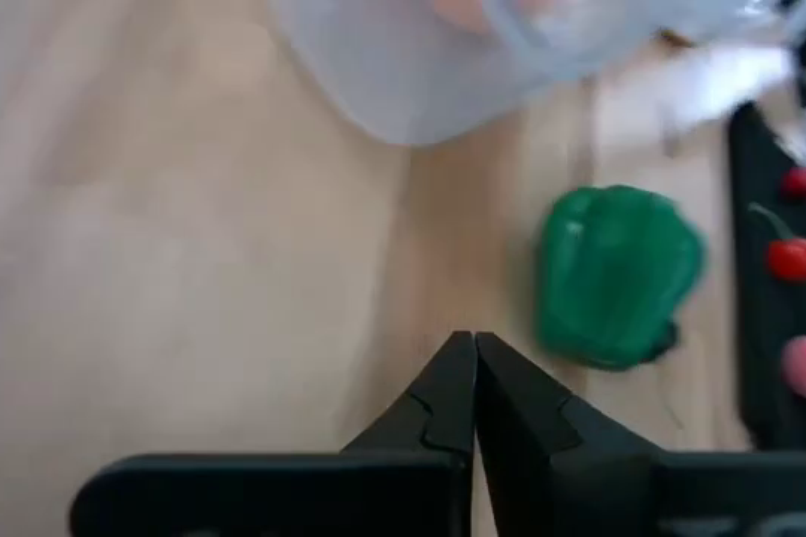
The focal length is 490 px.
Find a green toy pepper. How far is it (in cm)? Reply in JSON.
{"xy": [621, 248], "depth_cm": 13.8}
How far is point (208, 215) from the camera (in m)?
0.11
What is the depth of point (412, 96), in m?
0.15
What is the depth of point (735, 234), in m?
0.28
